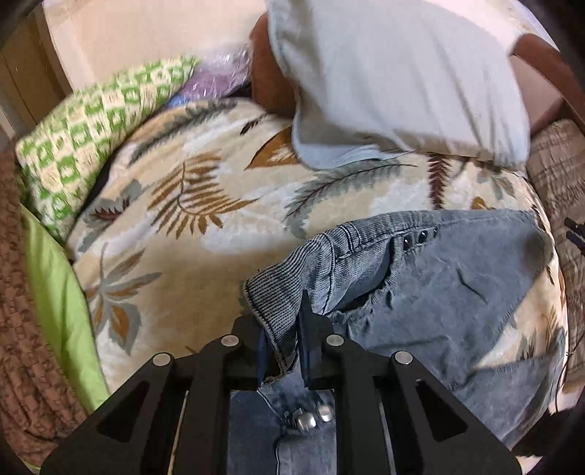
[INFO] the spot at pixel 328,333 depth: 8.1 cm
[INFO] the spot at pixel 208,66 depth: 38.7 cm
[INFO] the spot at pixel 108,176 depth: 30.9 cm
